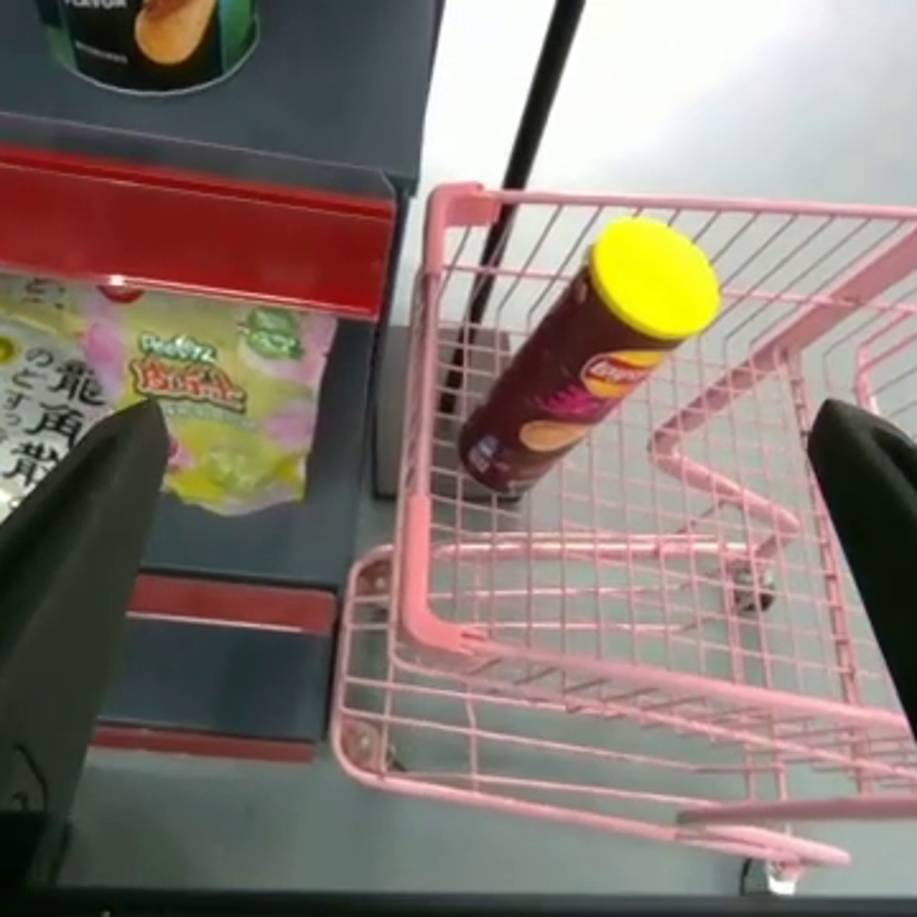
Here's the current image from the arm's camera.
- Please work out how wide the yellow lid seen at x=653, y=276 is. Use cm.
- 6.8 centimeters
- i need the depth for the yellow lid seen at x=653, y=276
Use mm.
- 409 millimeters
